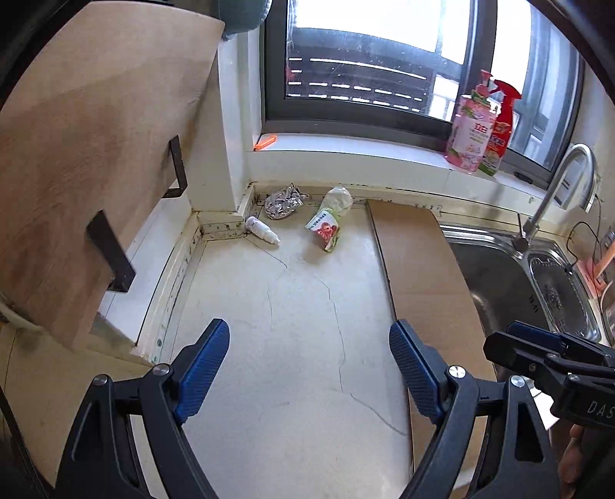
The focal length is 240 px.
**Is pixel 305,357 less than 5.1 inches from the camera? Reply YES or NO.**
NO

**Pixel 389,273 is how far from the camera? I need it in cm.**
35.6 centimetres

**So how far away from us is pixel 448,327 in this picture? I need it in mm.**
294 millimetres

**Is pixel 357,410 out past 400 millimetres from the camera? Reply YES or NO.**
NO

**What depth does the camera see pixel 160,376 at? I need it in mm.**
69 millimetres

